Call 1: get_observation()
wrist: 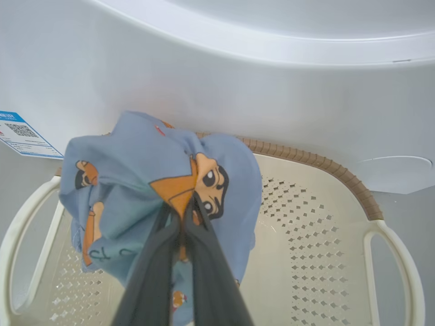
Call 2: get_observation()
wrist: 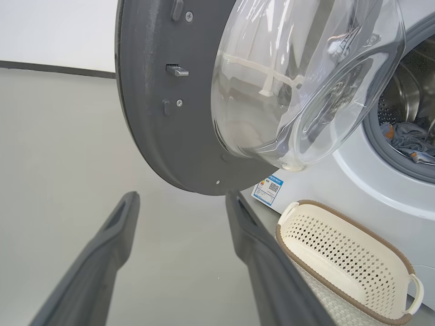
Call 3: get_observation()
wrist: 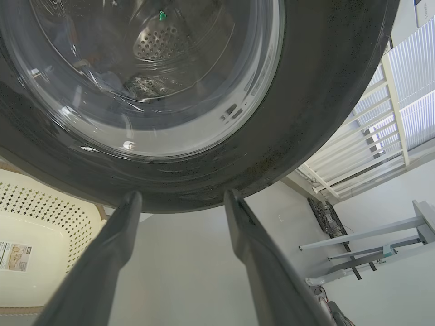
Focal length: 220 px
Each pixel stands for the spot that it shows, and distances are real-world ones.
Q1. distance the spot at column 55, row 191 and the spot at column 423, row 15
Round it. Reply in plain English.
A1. 65 centimetres or so.

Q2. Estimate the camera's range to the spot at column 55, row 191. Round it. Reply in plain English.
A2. Roughly 39 centimetres.

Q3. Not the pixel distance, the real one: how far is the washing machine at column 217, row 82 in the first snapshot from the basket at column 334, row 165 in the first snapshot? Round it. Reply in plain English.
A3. Best guess: 13 centimetres.

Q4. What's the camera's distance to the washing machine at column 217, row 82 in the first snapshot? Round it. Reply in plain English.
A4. The camera is 14 centimetres from the washing machine at column 217, row 82 in the first snapshot.

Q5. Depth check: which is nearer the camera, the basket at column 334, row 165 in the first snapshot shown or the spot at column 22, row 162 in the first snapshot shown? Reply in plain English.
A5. I'd say the basket at column 334, row 165 in the first snapshot shown.

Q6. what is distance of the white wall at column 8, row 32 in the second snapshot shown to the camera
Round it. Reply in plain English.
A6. That's 110 centimetres.

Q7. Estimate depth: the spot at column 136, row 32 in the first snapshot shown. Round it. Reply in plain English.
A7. Roughly 10 centimetres from the viewpoint.

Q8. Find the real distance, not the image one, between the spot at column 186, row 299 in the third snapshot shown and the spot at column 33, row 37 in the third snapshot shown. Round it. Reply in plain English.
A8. My estimate is 69 centimetres.

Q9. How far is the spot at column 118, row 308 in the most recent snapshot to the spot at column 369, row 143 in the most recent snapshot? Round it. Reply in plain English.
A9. 194 centimetres or so.

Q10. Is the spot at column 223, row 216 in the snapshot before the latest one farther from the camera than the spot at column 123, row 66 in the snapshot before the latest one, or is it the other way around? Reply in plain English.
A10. The spot at column 223, row 216 in the snapshot before the latest one lies farther out.

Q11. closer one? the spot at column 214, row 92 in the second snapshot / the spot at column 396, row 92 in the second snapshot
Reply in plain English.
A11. The spot at column 214, row 92 in the second snapshot is in front.

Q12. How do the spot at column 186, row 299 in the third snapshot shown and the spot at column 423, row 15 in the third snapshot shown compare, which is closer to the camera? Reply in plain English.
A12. The spot at column 423, row 15 in the third snapshot shown is nearer.

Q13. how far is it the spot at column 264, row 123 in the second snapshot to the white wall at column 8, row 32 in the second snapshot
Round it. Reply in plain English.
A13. ~174 centimetres

